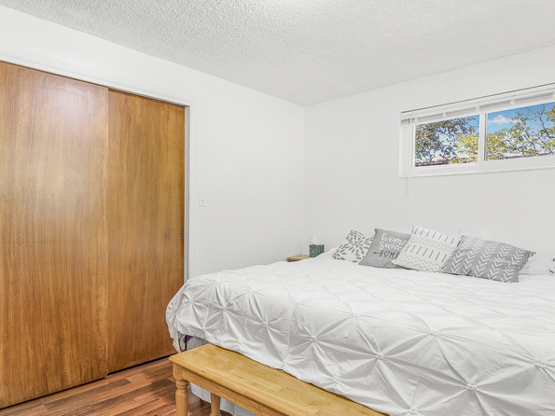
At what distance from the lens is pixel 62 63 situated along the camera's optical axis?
2.43 m

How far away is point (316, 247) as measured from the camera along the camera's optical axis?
14.1 ft

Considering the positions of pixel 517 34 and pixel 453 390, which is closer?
pixel 453 390

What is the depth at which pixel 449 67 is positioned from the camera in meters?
3.77

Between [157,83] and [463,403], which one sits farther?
[157,83]

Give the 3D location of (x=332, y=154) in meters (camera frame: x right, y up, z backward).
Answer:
(0.54, 0.55, -4.46)

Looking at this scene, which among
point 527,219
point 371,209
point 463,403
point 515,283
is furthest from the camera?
point 371,209

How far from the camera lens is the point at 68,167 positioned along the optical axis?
2.42 metres

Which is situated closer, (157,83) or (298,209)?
(157,83)

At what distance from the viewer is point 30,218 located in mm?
2210

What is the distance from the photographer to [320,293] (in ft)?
6.97

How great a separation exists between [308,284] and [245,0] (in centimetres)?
171

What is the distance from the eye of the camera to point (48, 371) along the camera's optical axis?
87.4 inches

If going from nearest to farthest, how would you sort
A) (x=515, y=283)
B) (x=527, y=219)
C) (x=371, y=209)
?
(x=515, y=283)
(x=527, y=219)
(x=371, y=209)

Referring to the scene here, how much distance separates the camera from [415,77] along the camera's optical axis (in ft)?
13.1

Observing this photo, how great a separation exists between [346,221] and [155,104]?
7.54ft

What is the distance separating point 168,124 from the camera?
125 inches

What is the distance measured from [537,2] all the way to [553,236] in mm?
1629

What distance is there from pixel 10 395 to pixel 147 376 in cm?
92

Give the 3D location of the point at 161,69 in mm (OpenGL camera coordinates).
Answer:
(-959, 1113, -3141)

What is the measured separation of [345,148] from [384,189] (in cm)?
62

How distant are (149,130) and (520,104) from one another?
2949mm

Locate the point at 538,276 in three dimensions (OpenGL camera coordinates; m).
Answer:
(1.73, -0.49, -3.01)
